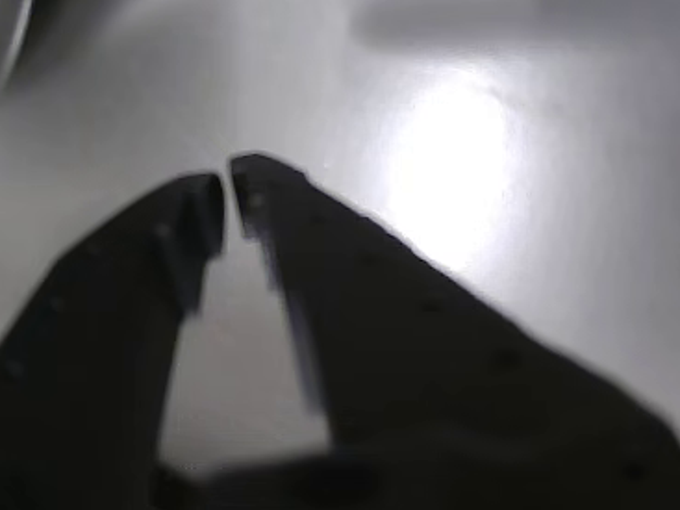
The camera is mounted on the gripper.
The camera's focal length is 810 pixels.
Operator: From where this photo was taken, how far away is point x=80, y=195?
(1) 10.5 cm
(2) 20.5 cm
(3) 40.0 cm
Robot: 2
Operator: From where this photo was taken, how far away is point x=438, y=19?
(1) 12.9 cm
(2) 6.8 cm
Robot: 1
Operator: From where this photo was taken, how far away is point x=667, y=171?
(1) 12.5 cm
(2) 27.3 cm
Robot: 1
Operator: From where this photo was taken, how far away is point x=176, y=91?
(1) 16.7 cm
(2) 80.4 cm
(3) 36.6 cm
(4) 7.6 cm
Robot: 1
Operator: From where this photo was taken, how far away is point x=460, y=154?
(1) 8.7 cm
(2) 5.2 cm
(3) 14.4 cm
(4) 3.1 cm
Robot: 3
Operator: From where this photo was taken, how far away is point x=617, y=158?
(1) 12.9 cm
(2) 18.1 cm
Robot: 1
Operator: Estimate the camera's range to point x=508, y=119.
(1) 26.0 cm
(2) 13.5 cm
Robot: 2
Operator: What distance separates point x=176, y=91 from point x=80, y=195?
(1) 44.7 cm
(2) 11.0 cm
(3) 22.2 cm
(4) 5.5 cm
Robot: 4
